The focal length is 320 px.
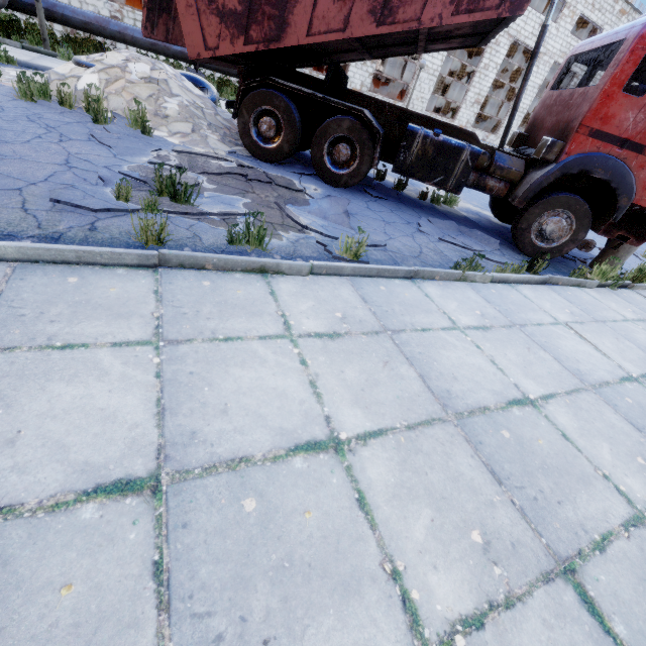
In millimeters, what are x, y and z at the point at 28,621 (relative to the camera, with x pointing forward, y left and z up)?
(1144, 1042, -1056)

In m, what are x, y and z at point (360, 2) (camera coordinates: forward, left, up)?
(4.99, -0.59, 4.95)

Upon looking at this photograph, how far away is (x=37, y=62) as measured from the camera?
344 inches

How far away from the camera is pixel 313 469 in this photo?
1.87 m

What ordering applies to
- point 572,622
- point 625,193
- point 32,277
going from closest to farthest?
point 572,622 → point 32,277 → point 625,193

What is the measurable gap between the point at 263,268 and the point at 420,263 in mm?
2540

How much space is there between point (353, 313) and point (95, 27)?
1531cm

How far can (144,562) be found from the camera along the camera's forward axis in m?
1.35

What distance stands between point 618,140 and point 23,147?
8.80 m

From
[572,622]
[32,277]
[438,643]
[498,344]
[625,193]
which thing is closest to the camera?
[438,643]

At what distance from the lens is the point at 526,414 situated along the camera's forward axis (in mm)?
2768

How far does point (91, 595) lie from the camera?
1235mm

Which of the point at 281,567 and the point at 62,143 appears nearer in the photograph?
the point at 281,567

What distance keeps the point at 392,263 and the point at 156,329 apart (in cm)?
319

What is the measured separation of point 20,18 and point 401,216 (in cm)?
1871

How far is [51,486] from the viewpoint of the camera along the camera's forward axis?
4.82 feet

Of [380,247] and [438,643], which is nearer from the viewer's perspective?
[438,643]

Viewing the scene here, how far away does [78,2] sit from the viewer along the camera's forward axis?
13.6m

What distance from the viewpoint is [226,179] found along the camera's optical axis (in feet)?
17.8

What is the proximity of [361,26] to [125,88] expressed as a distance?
4.81 m

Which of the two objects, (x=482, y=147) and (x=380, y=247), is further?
(x=482, y=147)

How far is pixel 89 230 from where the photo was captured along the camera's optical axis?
10.3ft

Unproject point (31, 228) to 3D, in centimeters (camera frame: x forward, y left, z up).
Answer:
(292, 263, 85)
